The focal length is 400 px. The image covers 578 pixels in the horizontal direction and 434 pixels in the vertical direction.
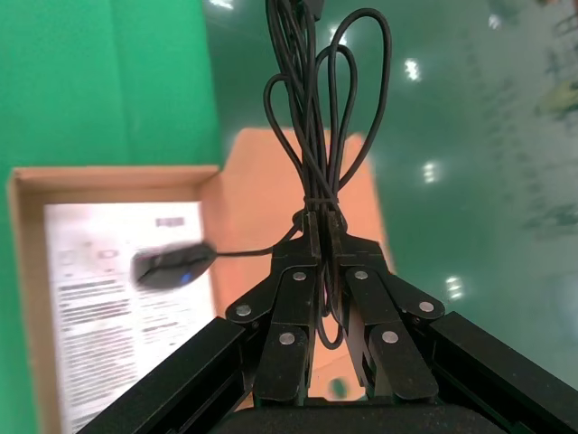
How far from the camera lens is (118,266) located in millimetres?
375

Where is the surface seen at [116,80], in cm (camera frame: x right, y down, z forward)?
(-18.2, -14.4, 41.8)

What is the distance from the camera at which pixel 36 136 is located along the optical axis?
35.7 cm

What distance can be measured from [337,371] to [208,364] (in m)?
0.391

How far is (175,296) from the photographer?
40.6 centimetres

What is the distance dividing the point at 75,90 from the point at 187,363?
15.26 inches

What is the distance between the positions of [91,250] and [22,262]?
0.054 metres

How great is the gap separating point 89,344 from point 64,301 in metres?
0.043

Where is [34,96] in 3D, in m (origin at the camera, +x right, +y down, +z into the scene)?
(-0.232, -0.110, 0.363)

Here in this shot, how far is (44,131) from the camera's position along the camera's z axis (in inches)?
14.25

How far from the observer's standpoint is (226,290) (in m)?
0.423

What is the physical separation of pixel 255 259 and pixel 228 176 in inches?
3.56

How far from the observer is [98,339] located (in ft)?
1.149

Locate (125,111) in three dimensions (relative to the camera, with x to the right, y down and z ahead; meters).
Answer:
(-0.171, -0.110, 0.416)

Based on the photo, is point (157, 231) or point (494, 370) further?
point (157, 231)

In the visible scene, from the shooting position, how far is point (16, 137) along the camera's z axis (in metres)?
0.346

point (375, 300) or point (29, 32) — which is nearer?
point (375, 300)

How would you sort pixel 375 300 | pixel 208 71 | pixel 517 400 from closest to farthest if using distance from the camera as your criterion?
pixel 517 400, pixel 375 300, pixel 208 71

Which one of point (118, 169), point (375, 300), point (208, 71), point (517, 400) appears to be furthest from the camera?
point (208, 71)

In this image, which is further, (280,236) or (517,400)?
(280,236)

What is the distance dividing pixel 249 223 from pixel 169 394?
335 mm

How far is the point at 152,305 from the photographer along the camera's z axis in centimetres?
38.8

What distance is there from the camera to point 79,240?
358mm
